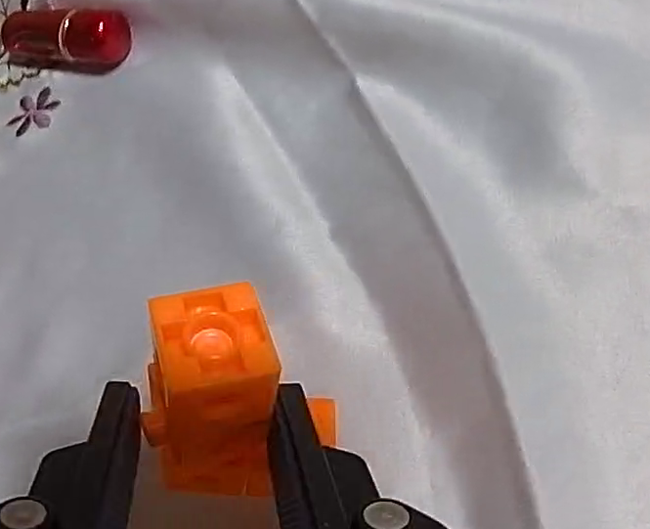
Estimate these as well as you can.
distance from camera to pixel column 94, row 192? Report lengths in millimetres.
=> Approx. 215 millimetres
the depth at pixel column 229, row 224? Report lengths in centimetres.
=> Approx. 19.7 centimetres
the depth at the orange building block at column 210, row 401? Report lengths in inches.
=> Approx. 4.1 inches
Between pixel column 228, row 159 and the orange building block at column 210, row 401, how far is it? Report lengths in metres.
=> Approx. 0.124 metres
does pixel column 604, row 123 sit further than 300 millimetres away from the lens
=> No
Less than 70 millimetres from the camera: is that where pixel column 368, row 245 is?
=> No
